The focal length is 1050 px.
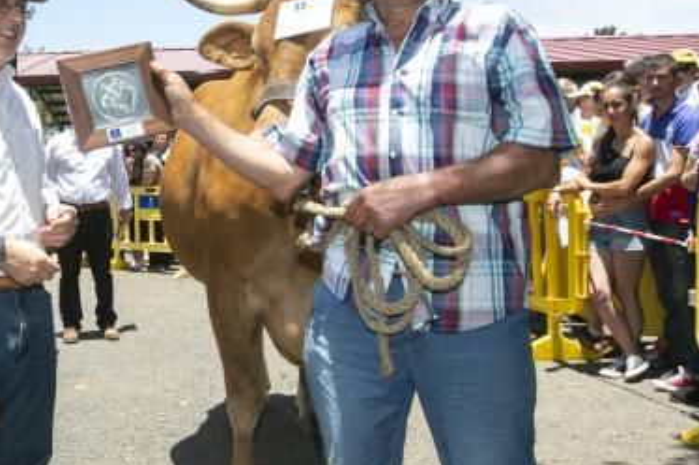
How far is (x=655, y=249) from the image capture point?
7550 millimetres

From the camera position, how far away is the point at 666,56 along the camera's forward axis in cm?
825

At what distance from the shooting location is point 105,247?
31.3 ft

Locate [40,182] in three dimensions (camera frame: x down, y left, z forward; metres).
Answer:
(-0.16, 0.93, 3.10)

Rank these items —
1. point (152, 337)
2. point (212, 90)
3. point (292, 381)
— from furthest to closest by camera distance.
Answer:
point (152, 337) > point (292, 381) > point (212, 90)

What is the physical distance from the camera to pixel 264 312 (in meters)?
4.33

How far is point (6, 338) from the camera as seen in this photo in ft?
9.28

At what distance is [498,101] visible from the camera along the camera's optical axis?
284 centimetres

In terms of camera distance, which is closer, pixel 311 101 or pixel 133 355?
pixel 311 101

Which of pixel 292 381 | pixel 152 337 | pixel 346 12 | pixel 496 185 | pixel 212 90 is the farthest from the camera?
pixel 152 337

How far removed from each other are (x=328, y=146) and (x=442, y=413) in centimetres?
81

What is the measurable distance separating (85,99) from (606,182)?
18.5 ft

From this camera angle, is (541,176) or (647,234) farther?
(647,234)

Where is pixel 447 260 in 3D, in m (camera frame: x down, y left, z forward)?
(0.08, -0.25, 2.82)

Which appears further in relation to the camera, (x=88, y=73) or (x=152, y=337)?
(x=152, y=337)

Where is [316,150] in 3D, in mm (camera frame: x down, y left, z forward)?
(-234, 97, 3047)

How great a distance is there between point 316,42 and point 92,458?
2.65 meters

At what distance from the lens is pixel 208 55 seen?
15.8 ft

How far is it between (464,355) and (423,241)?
31 centimetres

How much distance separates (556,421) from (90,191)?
4.95 metres

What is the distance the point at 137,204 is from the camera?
619 inches

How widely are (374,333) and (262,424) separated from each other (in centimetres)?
353

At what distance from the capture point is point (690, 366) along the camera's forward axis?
22.9 feet
